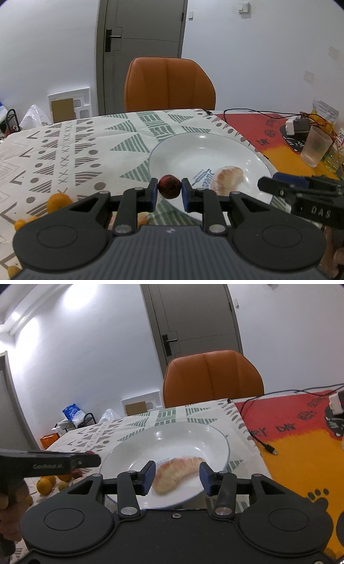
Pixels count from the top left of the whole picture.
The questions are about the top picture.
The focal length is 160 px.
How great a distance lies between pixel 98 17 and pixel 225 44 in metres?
1.156

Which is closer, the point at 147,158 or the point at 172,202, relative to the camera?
the point at 172,202

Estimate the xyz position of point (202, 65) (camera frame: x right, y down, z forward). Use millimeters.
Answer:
(285, -700, 1294)

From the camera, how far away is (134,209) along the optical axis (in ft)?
0.248

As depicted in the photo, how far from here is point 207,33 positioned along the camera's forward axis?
111.4 centimetres

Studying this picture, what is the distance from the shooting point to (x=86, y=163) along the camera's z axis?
0.847 feet

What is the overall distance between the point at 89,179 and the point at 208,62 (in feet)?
4.287

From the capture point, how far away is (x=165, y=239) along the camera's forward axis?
53mm

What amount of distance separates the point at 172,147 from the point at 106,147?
13.5 cm

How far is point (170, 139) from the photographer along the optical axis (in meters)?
0.293

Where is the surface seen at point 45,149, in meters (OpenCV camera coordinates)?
(-0.280, 0.011, 0.278)

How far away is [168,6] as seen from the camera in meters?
1.194

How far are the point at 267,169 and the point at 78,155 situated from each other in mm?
354

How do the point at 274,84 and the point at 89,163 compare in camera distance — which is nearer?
the point at 89,163

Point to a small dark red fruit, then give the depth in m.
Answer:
(169,186), 0.133 m

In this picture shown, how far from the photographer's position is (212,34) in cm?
106.2

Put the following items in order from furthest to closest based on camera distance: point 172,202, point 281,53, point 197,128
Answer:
point 281,53 > point 197,128 > point 172,202

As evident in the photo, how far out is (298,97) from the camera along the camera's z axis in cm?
59.9
